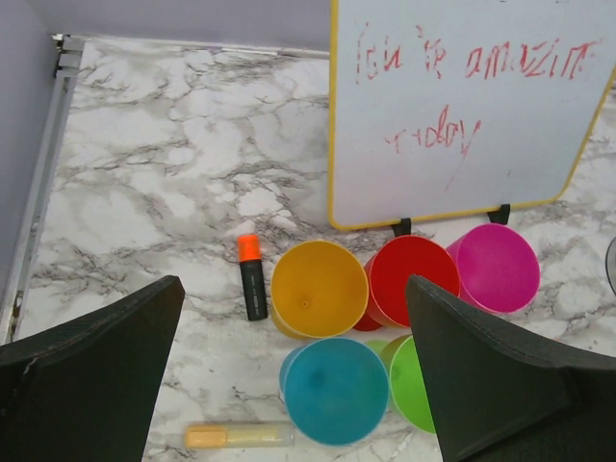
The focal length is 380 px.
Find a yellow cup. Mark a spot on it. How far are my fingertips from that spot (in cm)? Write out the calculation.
Where the fingertips would meet: pixel (294, 283), depth ≈ 14.9 cm
Yellow cup: pixel (320, 283), depth ≈ 39.5 cm
Ahead = object depth - fingertip depth = 39.5 - 14.9 = 24.6 cm
Right of the fingertips ≈ 1.6 cm
Down from the fingertips ≈ 3.1 cm
Distance = √(ahead² + right² + down²) = √(24.6² + 1.6² + 3.1²) = 24.8 cm
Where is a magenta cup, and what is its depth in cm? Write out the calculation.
Location: (497, 264)
Opposite edges: (484, 225), (508, 312)
Size in pixels = √((508 - 484)² + (312 - 225)²) = 90 px
Real size ≈ 8.4 cm
Depth = focal length × real size / size in pixels = 380 × 8.4 / 90 = 35.5 cm
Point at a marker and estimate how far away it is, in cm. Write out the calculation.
Location: (253, 281)
Opposite edges: (247, 235), (258, 320)
Size in pixels = √((258 - 247)² + (320 - 235)²) = 86 px
Real size ≈ 10.6 cm
Depth = focal length × real size / size in pixels = 380 × 10.6 / 86 = 46.8 cm
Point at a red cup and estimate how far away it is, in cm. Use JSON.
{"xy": [407, 255], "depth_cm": 36.2}
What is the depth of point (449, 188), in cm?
48.6
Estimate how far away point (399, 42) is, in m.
0.371
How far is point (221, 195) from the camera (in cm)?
50.7
